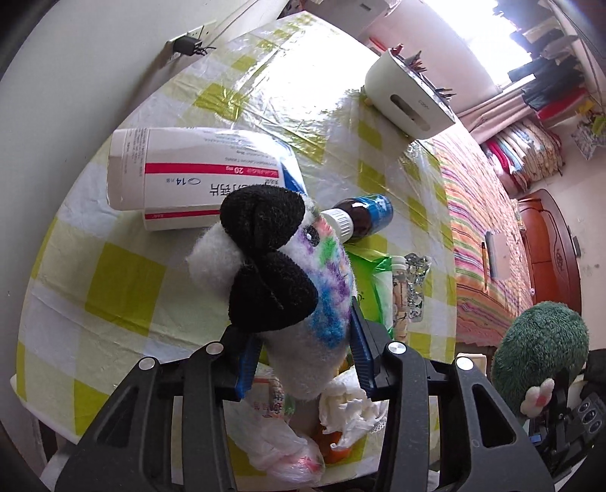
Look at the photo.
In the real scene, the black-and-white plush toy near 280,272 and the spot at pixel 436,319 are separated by 338 mm, point to point.
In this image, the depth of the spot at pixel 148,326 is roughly 135 mm.
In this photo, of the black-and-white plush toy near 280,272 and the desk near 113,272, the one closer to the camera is the black-and-white plush toy.
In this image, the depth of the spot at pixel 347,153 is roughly 309 mm.
